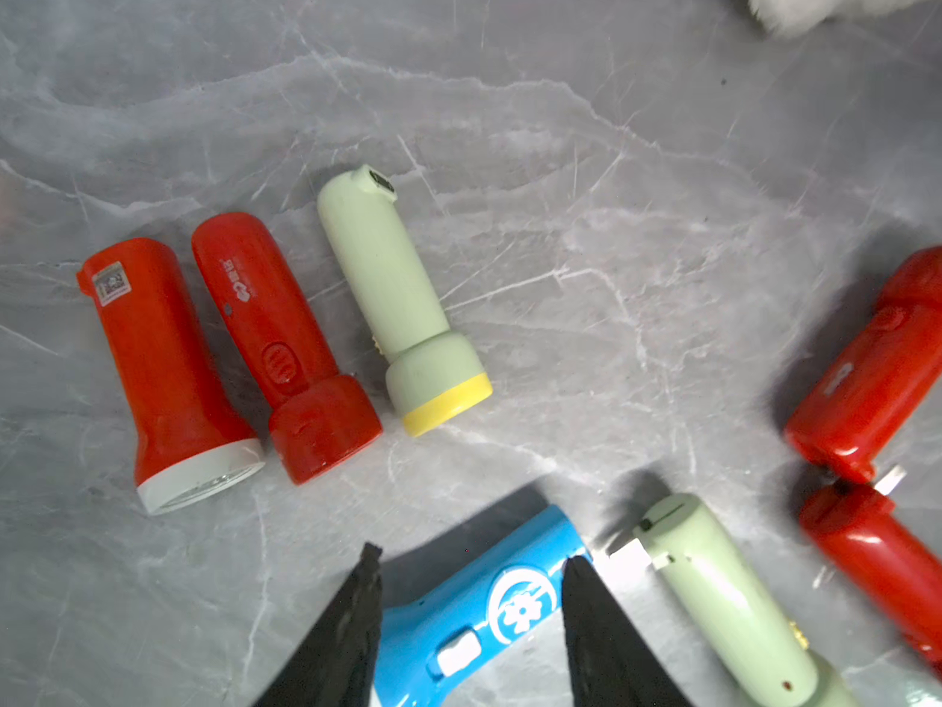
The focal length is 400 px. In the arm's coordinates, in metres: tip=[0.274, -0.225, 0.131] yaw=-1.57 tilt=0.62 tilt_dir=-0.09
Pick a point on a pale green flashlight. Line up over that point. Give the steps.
Pale green flashlight: at (727, 597)
Where the gripper would land: (466, 485)
Offset right in the image ≈ 0.121 m
Offset up in the image ≈ -0.045 m
Image right, in the arm's axes = (cos(yaw), sin(yaw)) = (cos(-1.57), sin(-1.57)) = (0.001, -1.000)
Image up, in the arm's axes = (-sin(yaw), cos(yaw)) = (1.000, 0.001)
Move = offset right · image right + offset up · image up = 0.121 · (0.001, -1.000) + (-0.045) · (1.000, 0.001) = (-0.045, -0.121) m
Target = tip + move = (0.274, -0.225) + (-0.045, -0.121) = (0.229, -0.346) m
Length of the move = √((-0.045)² + (-0.121)²) = 0.129 m
Already lined up (within 0.02 m)? 0.129 ≥ 0.02, so no
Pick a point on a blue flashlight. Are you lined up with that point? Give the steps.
Blue flashlight: at (484, 601)
Where the gripper would land: (466, 485)
Offset right in the image ≈ 0.007 m
Offset up in the image ≈ -0.042 m
Image right, in the arm's axes = (cos(yaw), sin(yaw)) = (cos(-1.57), sin(-1.57)) = (0.001, -1.000)
Image up, in the arm's axes = (-sin(yaw), cos(yaw)) = (1.000, 0.001)
Move = offset right · image right + offset up · image up = 0.007 · (0.001, -1.000) + (-0.042) · (1.000, 0.001) = (-0.042, -0.007) m
Target = tip + move = (0.274, -0.225) + (-0.042, -0.007) = (0.232, -0.232) m
Length of the move = √((-0.042)² + (-0.007)²) = 0.043 m
Lined up (within 0.02 m)? 0.043 ≥ 0.02, so no
